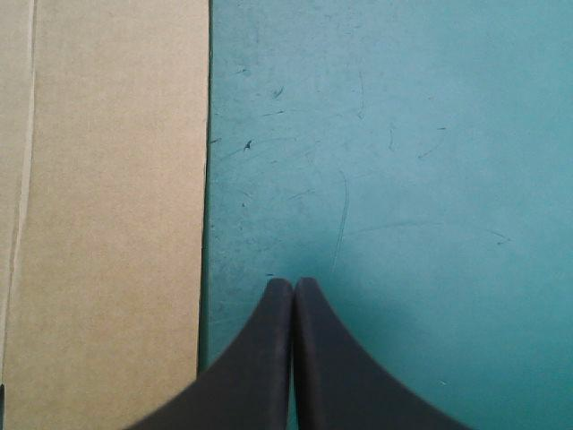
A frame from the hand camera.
Of the pair the spot at (441, 257) and the spot at (298, 326), the one farther out is the spot at (441, 257).
The z-distance from the camera to the spot at (408, 399) is 0.07 m.
The distance between the camera and the spot at (413, 129) comes out to 0.23 m.
A string stretched from the spot at (340, 94) to the spot at (215, 185) would measure 0.08 m.
In this image, the depth of the spot at (124, 348) is roughly 0.22 m.
